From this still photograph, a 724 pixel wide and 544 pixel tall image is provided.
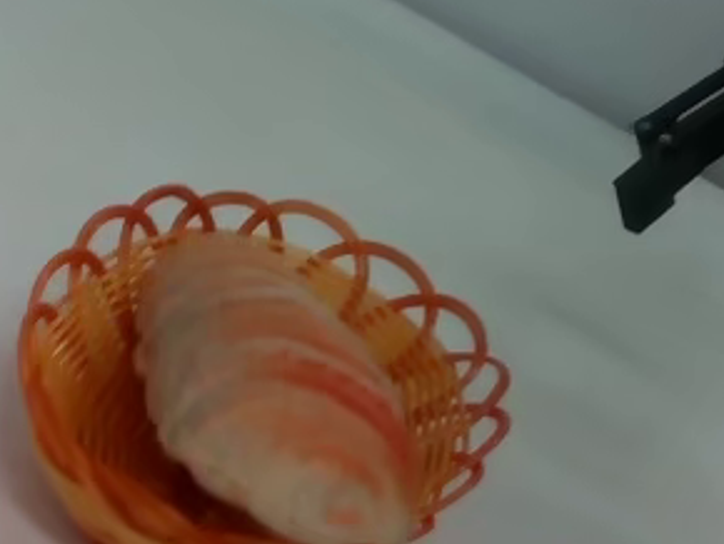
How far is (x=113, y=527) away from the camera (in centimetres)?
34.5

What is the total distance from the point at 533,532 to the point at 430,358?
60mm

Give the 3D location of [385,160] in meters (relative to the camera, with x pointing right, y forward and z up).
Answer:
(0.010, 0.666, 0.049)

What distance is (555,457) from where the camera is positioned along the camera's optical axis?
50.9 centimetres

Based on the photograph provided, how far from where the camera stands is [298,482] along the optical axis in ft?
1.095

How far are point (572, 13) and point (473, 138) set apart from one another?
0.172 meters

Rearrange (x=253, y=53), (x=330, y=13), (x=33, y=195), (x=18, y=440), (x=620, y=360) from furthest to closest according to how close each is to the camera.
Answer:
(x=330, y=13) → (x=253, y=53) → (x=620, y=360) → (x=33, y=195) → (x=18, y=440)

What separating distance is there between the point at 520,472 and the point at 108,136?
200 mm

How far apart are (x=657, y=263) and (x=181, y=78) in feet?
0.769

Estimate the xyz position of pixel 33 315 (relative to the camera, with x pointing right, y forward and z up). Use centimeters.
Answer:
(-8.0, 36.9, -1.1)

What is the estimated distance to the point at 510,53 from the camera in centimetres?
89.4

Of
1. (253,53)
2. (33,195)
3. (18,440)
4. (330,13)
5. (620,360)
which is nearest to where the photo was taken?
(18,440)

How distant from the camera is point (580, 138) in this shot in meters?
0.814

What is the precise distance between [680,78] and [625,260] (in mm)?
217

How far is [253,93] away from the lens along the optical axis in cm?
66.7

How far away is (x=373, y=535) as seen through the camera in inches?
13.47

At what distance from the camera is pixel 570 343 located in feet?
1.935

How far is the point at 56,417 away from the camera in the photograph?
0.350m

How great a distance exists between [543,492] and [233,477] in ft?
0.572

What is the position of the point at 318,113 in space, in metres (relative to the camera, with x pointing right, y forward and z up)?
(-0.020, 0.681, 0.071)

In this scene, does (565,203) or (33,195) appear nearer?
(33,195)

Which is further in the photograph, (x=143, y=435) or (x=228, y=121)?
(x=228, y=121)

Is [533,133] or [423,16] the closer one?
[533,133]
